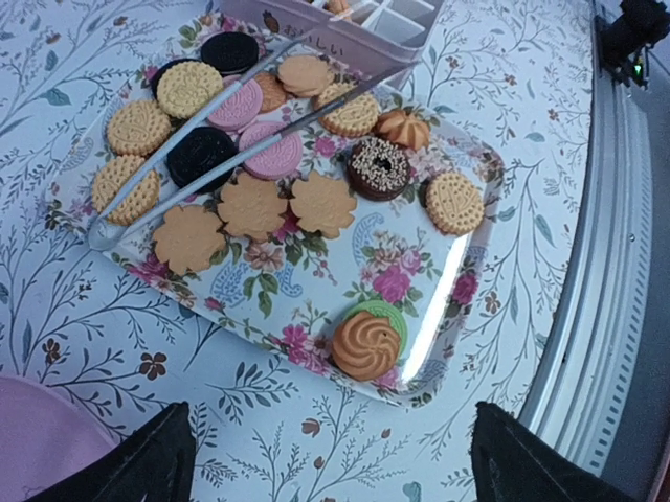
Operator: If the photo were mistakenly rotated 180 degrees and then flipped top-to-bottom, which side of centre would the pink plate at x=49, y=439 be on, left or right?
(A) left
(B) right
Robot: (B)
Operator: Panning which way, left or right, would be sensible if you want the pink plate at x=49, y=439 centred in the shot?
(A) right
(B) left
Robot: (B)
